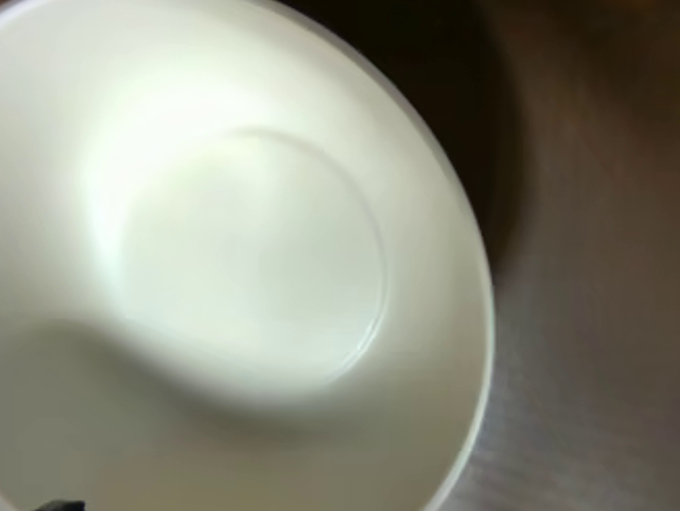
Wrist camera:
Q1. Can you tell how far the surface at [145, 416] is from the camera?
A1. approx. 23.8 cm

Q2. Tell me the distance from the camera to the surface at [497, 429].
A2. approx. 23.0 cm

Q3. Is it more than 9 cm from the camera to the surface at [637, 183]?
A3. yep

Q4. From the surface at [116, 212], how far is the surface at [286, 481]?
A4. approx. 10.9 cm

Q5. How far does the surface at [129, 224] lie from the point of view of this shot?
A5. approx. 24.2 cm

